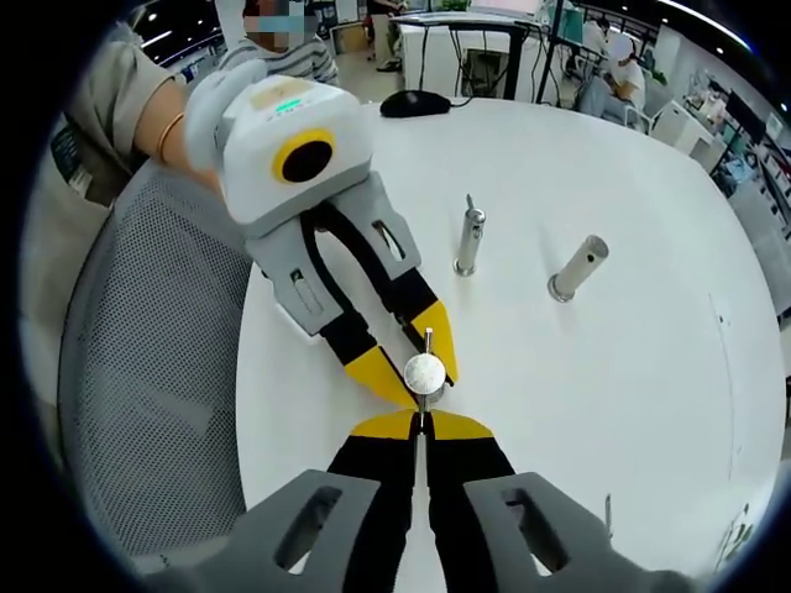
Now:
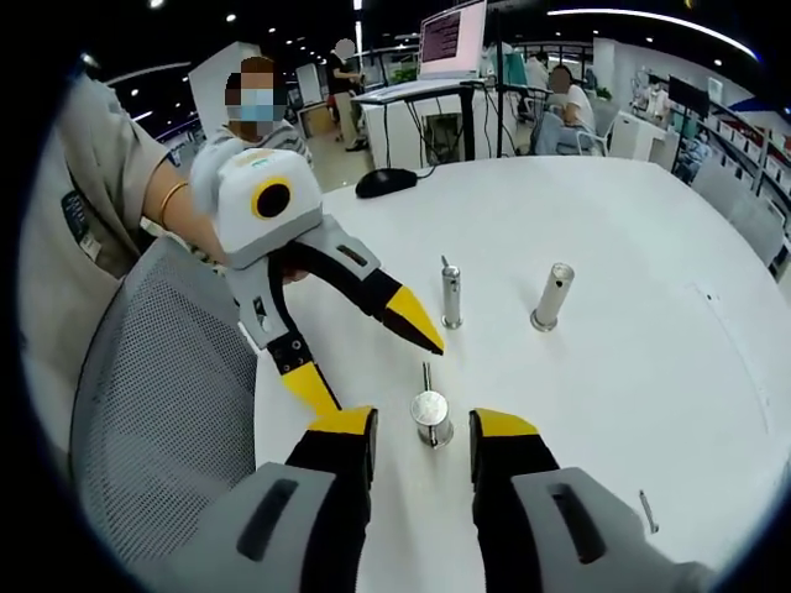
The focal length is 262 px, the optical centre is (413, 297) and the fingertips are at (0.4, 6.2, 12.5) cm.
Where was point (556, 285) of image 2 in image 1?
[587, 259]
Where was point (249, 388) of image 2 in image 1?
[238, 301]
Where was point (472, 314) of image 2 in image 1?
[488, 264]
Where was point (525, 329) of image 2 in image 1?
[541, 293]
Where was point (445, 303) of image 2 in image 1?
[461, 246]
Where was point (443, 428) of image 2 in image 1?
[434, 394]
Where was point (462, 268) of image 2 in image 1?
[488, 211]
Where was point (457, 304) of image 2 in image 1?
[475, 251]
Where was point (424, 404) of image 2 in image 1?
[419, 368]
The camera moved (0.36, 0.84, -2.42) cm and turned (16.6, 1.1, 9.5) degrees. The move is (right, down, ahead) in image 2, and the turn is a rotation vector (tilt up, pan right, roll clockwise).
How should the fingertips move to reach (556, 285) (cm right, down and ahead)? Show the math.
Same point in image 1: (587, 259)
Lens distortion: too large to triangulate
Depth by eye ≈ 17.7 cm
Right of the camera ≈ 10.9 cm
Down from the camera ≈ -0.9 cm
From the fingertips = (right, down, depth) - fingertips = (10.9, -0.9, 17.7) - (0.4, 6.2, 12.5) = (10.5, -7.1, 5.2) cm
Is that point where the fingertips would close? no
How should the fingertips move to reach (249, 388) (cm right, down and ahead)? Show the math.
Same point in image 1: (238, 301)
Lens distortion: too large to triangulate
Depth by eye ≈ 22.8 cm
Right of the camera ≈ -17.7 cm
Down from the camera ≈ 9.8 cm
From the fingertips = (right, down, depth) - fingertips = (-17.7, 9.8, 22.8) - (0.4, 6.2, 12.5) = (-18.1, 3.6, 10.3) cm
Is that point where the fingertips would close? no
